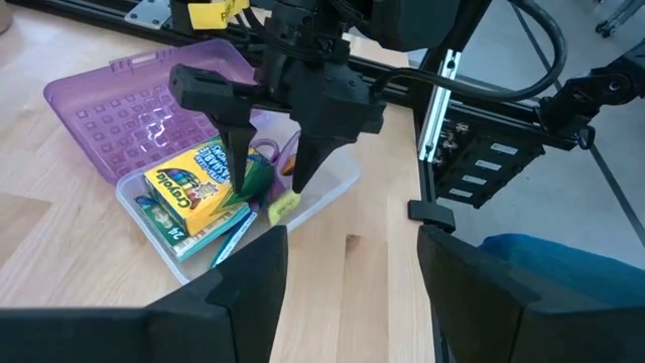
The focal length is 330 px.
If the hand sits mid-frame, which side of it, right or left, has less room to spare because of the purple lid seen at (131, 106)?
=> left
To move the purple lid seen at (131, 106) closer to the middle of the picture, which way would it have to go, left or right?
=> right
